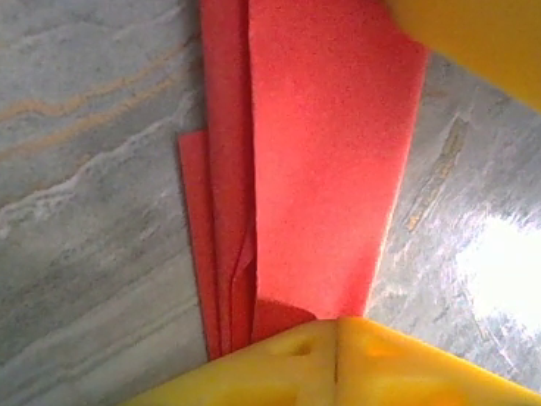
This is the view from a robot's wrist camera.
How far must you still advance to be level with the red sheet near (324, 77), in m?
0.007 meters
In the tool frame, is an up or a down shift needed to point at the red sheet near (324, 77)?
up
